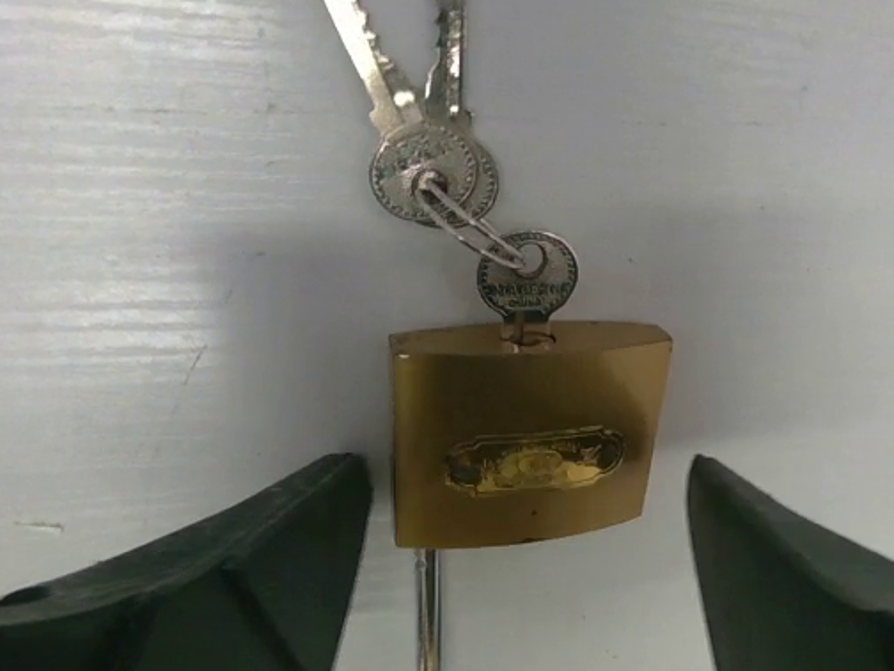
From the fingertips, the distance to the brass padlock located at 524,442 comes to 1.5 cm.
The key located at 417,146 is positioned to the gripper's left.
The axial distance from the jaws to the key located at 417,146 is 2.9 cm.
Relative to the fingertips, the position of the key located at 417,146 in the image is higher.
